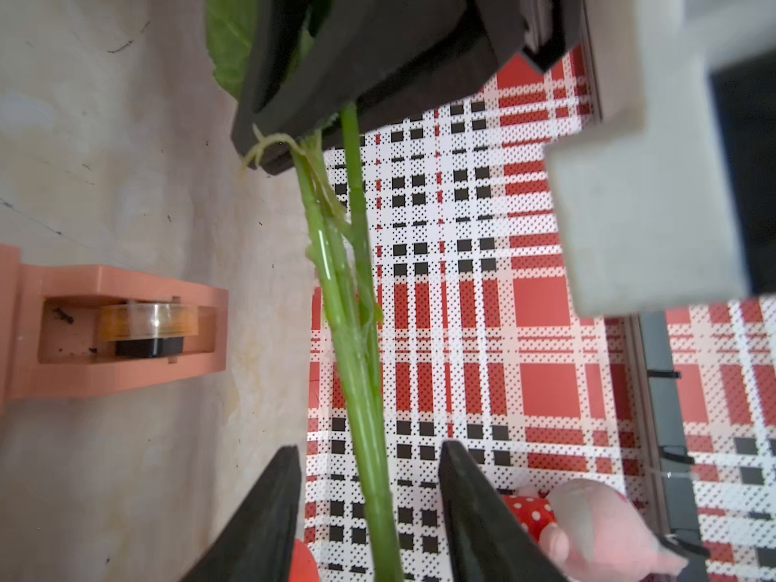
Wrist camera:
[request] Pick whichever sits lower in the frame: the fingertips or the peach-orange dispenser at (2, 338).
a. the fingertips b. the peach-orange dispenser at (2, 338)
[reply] a
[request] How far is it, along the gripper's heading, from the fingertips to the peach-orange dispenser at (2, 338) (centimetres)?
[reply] 1.1 cm
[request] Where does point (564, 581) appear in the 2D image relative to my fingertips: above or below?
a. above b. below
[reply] b
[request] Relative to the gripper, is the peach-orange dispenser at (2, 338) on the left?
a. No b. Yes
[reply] b
